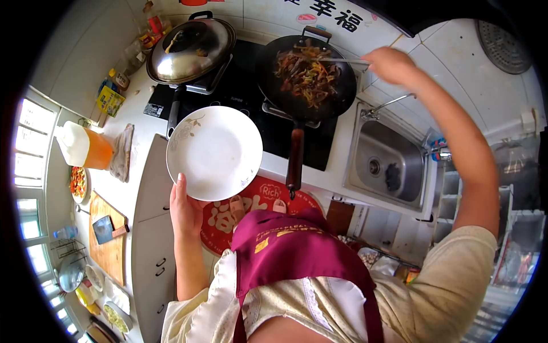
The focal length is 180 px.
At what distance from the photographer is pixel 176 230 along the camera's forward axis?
27.0 cm

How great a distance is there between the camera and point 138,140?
510 mm

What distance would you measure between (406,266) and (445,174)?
0.529 m

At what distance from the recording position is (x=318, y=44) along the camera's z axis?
49.9cm

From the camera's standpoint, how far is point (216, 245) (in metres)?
1.200

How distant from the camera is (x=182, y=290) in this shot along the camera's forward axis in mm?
273

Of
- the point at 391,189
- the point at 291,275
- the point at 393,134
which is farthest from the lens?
the point at 391,189

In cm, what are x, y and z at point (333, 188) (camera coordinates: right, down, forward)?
(17.5, 6.6, 60.7)

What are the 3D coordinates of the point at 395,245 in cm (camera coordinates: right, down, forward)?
(76.0, 51.0, 94.3)

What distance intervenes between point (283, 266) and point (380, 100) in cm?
72.1

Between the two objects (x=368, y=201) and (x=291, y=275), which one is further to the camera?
(x=368, y=201)

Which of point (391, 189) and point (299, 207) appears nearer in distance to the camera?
point (391, 189)

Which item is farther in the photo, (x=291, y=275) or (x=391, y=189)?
(x=391, y=189)

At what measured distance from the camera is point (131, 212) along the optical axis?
46.8 centimetres

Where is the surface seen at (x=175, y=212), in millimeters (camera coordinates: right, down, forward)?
(-201, 77, 271)

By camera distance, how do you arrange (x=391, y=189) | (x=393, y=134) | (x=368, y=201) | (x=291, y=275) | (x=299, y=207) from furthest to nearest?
1. (x=299, y=207)
2. (x=391, y=189)
3. (x=393, y=134)
4. (x=368, y=201)
5. (x=291, y=275)

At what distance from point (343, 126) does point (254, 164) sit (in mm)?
437

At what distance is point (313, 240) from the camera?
10.91 inches

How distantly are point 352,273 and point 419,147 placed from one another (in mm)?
828

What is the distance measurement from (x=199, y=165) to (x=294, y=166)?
21.3 cm

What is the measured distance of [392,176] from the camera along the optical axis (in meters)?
0.818

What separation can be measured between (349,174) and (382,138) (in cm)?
36.7

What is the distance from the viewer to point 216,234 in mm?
1241
